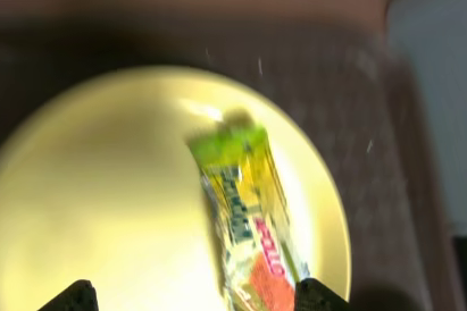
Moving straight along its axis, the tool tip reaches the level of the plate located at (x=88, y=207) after 8.1 cm.
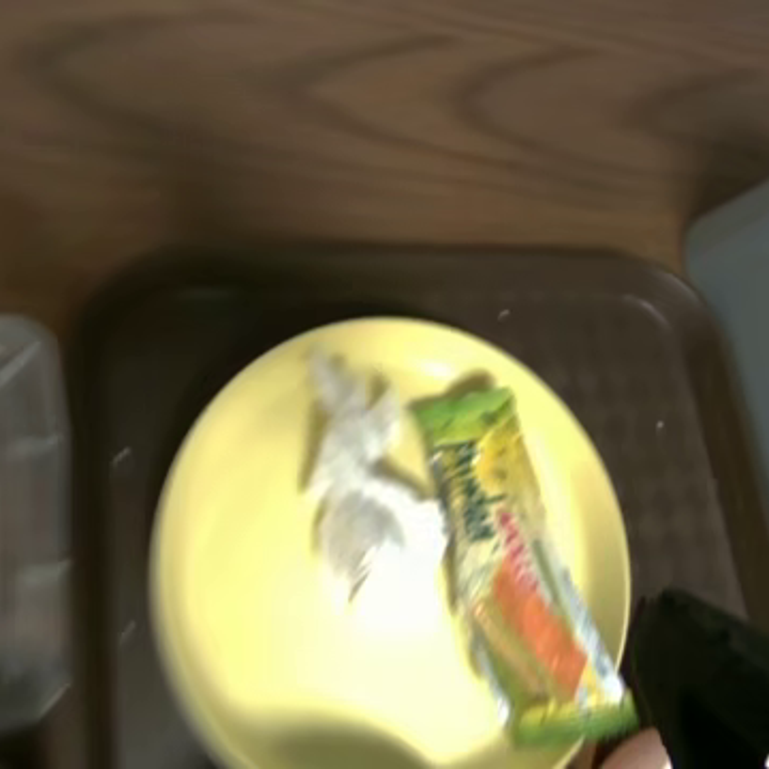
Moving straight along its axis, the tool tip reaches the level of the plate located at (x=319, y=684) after 10.7 cm.
